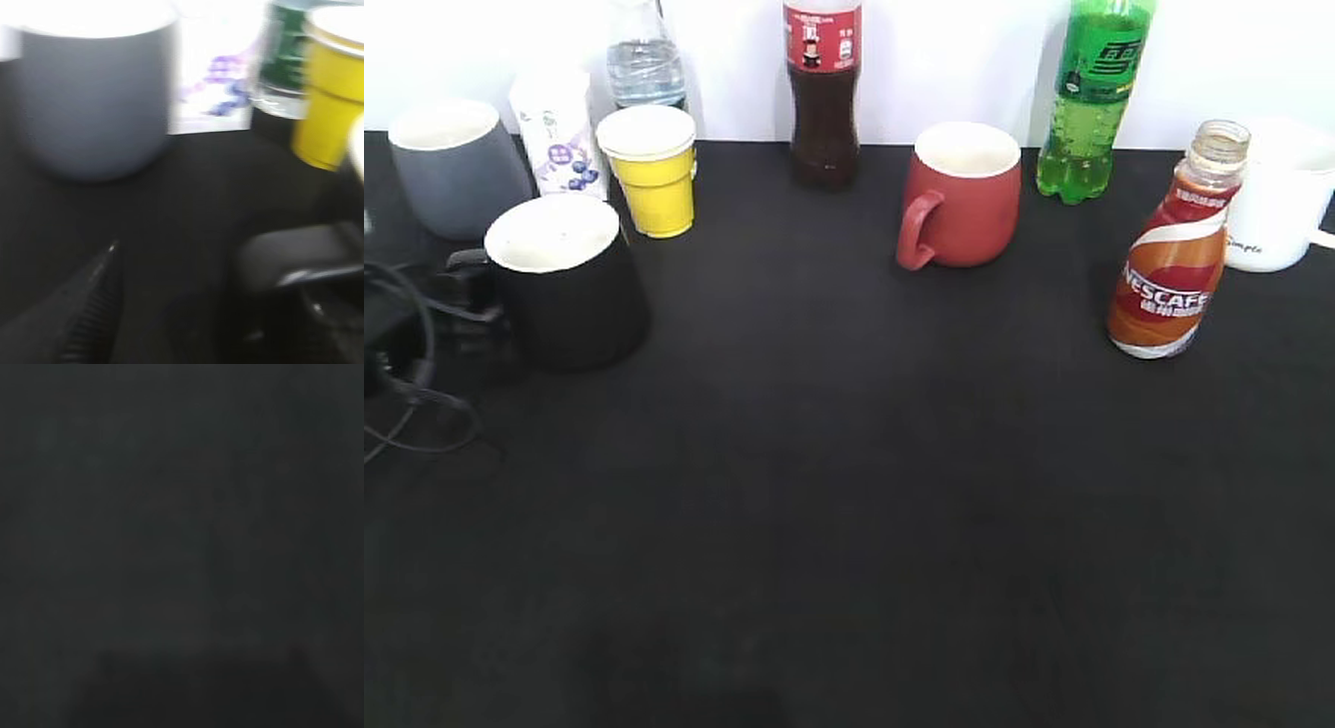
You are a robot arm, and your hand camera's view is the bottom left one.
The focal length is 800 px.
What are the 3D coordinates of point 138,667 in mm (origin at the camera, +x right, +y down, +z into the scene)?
(-14, 37, 252)

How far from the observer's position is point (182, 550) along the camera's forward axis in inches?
10.64

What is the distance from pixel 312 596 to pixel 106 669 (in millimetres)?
69

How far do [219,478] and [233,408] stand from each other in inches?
1.26

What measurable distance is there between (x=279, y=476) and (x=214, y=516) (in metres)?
0.028

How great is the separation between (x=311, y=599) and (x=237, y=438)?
69 mm

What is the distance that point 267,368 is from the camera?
1.002ft

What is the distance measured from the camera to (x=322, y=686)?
24.2cm

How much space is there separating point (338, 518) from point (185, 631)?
0.064 meters

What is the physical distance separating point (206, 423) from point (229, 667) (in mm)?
95

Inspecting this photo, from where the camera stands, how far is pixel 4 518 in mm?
286

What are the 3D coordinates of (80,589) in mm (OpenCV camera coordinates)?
(-34, 14, 268)

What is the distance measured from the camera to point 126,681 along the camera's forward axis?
25.1 centimetres

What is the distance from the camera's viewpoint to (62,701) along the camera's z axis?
0.821ft

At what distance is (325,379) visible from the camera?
0.299m

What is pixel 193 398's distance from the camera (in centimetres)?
30.2

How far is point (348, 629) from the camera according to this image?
0.818ft

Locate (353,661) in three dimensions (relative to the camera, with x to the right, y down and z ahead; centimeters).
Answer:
(5.1, 3.4, 24.4)
